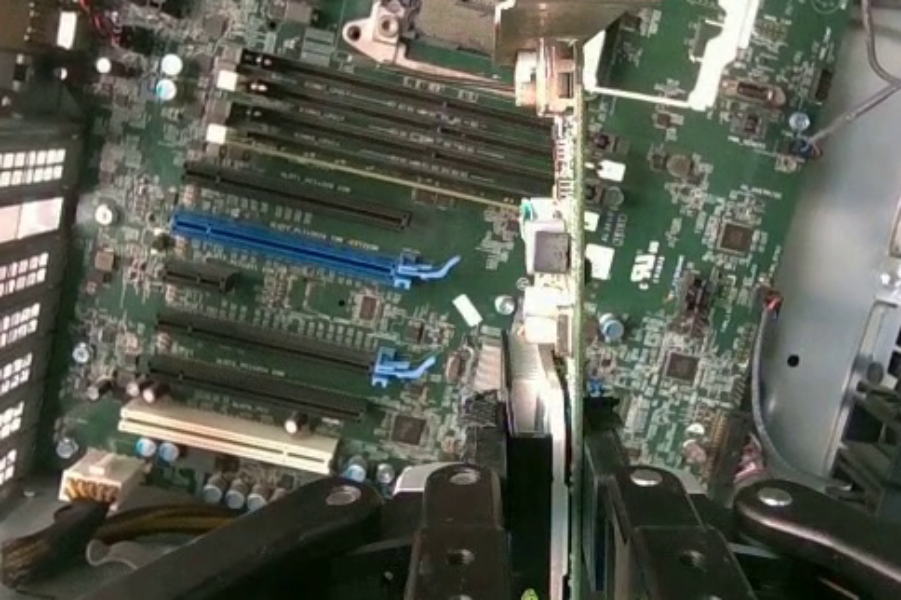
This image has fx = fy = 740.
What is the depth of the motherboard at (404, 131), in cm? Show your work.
Physical size ≈ 28.9 cm
Edges: (89, 112), (803, 157)
Apparent size = √((803 − 89)² + (157 − 112)²) = 715 px
Depth = focal length × physical size ÷ apparent size = 740 × 28.9 ÷ 715 = 29.9 cm
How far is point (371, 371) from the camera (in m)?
0.30
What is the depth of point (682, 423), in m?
0.31
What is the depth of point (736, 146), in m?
0.30
